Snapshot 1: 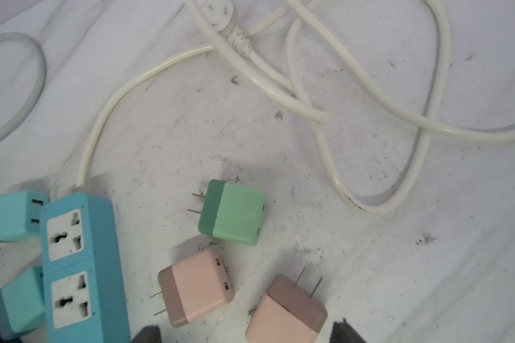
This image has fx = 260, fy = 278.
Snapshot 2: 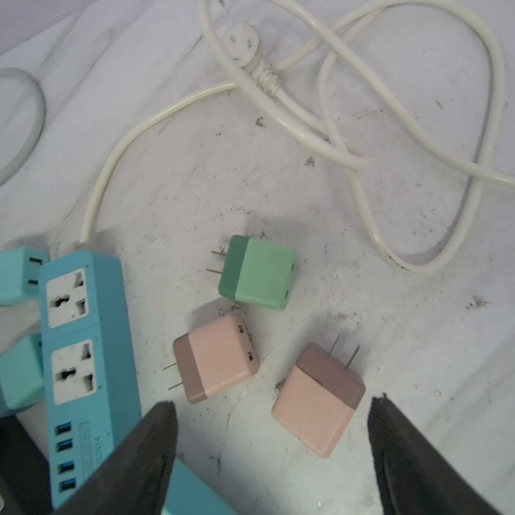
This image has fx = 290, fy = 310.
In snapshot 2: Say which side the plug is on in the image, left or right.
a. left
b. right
a. left
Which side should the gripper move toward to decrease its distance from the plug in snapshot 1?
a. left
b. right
a. left
